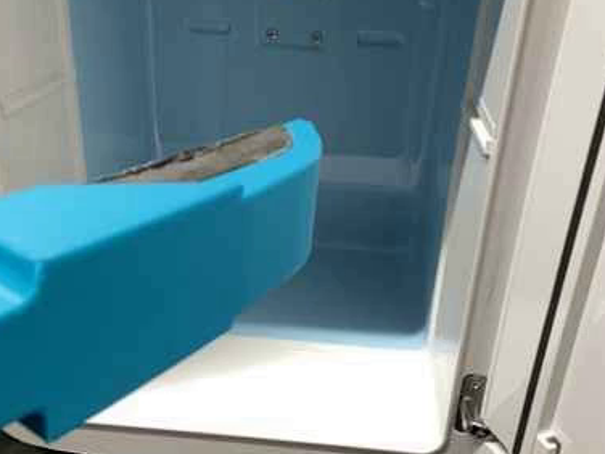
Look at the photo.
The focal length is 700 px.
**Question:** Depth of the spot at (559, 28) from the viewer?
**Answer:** About 259 millimeters

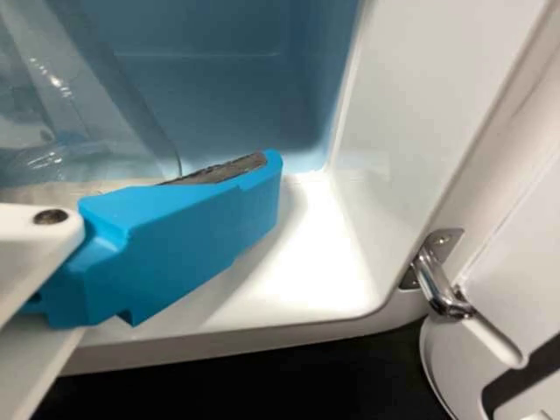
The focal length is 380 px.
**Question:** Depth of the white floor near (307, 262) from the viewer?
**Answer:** About 163 millimeters

